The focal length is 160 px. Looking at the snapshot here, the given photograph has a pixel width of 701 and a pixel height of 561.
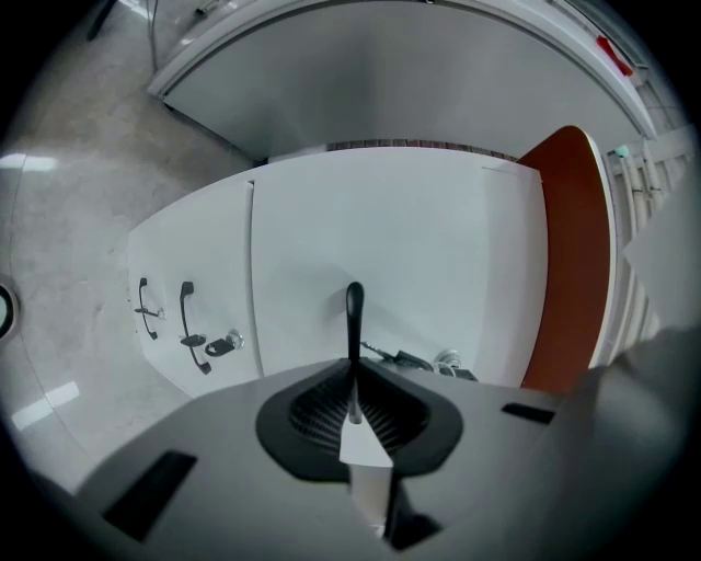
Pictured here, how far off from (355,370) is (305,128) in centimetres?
68.1

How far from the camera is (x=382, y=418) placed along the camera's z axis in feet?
0.243

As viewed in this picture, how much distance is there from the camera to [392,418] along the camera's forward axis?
0.067 metres

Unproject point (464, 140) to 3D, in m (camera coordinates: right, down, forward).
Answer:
(0.406, -0.497, 0.417)

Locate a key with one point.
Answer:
(221, 347)

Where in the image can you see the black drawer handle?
[186, 310]

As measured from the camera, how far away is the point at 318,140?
1.664ft

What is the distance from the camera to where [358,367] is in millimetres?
99

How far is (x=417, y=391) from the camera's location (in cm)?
6.0

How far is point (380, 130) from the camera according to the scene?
1.457ft

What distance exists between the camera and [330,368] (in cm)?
8.9

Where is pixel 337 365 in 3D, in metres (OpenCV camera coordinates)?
(-0.008, 0.053, 0.094)

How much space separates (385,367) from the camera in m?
0.091
